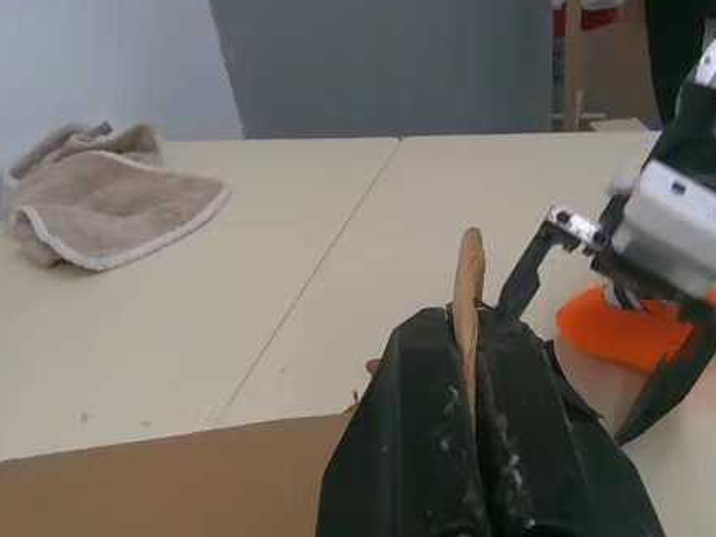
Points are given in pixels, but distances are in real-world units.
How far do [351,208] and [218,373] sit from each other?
0.217 metres

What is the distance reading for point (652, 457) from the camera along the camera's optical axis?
291 millimetres

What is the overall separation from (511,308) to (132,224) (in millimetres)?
408

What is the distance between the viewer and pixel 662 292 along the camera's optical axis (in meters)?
0.276

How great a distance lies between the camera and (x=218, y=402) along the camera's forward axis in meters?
0.392

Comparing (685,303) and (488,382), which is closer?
(488,382)

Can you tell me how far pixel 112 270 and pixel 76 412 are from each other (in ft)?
0.568

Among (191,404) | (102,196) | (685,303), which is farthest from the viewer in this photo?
(102,196)

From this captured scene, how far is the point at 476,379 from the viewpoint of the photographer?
7.0 cm

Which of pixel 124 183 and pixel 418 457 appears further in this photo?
pixel 124 183

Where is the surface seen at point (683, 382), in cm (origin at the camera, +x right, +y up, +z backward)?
(14.9, -5.3, -28.6)

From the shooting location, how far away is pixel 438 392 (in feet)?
0.217

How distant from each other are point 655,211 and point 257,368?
0.266m

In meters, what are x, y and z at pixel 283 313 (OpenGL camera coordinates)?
(-0.051, -0.032, -0.459)

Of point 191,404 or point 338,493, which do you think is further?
point 191,404

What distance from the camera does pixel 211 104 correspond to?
3.153 ft

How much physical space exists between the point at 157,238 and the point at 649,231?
0.450m

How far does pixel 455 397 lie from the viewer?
2.56 inches

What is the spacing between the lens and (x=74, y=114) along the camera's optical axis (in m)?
0.752

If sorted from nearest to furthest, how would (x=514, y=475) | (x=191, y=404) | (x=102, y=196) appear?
(x=514, y=475) < (x=191, y=404) < (x=102, y=196)

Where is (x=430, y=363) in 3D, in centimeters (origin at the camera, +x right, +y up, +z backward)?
(0.8, -1.0, -7.0)

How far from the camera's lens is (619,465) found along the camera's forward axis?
62 millimetres

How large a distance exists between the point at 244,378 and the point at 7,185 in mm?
386
